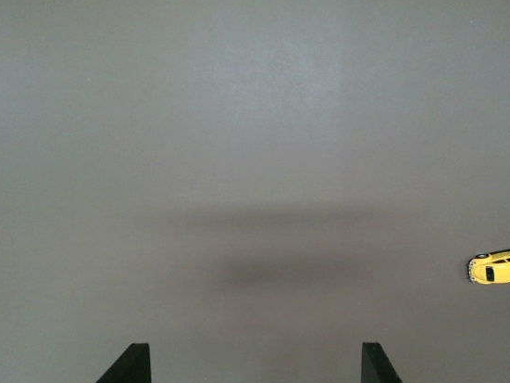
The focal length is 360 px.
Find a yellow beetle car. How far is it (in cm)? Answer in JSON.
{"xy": [505, 264], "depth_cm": 55.5}
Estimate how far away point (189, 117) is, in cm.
54.4
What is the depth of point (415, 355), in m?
0.62
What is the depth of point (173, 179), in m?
0.56
